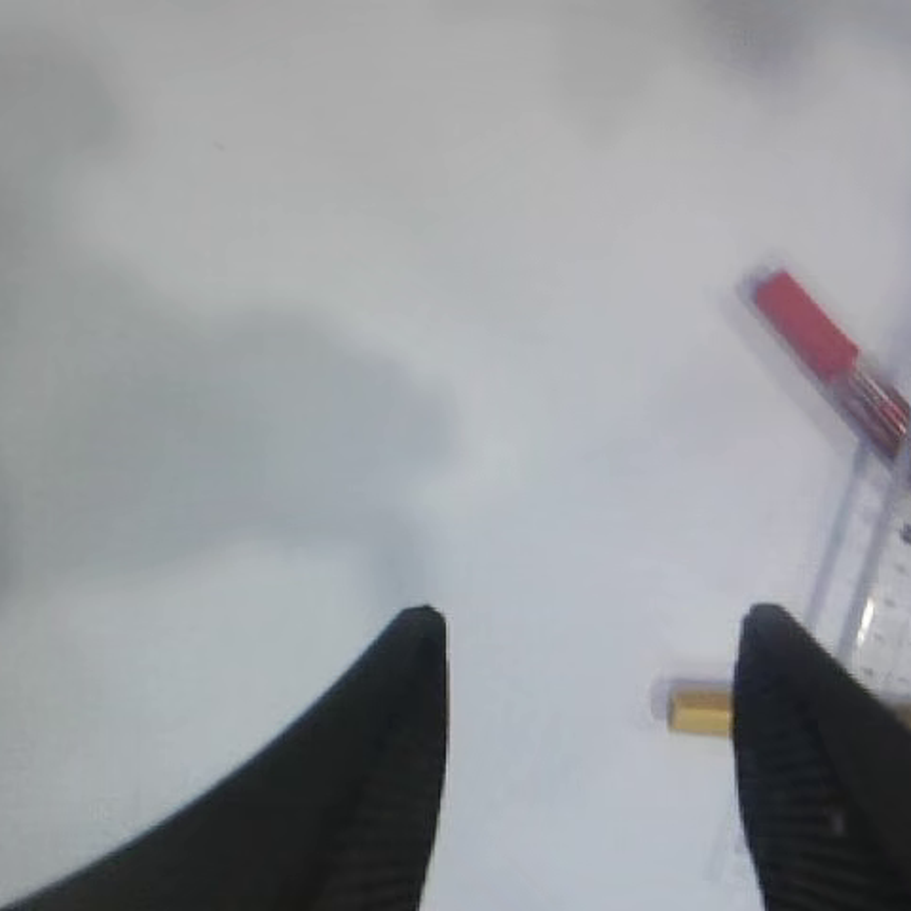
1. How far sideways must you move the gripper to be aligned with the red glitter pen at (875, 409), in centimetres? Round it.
8 right
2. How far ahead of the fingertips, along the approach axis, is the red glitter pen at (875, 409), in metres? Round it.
0.14
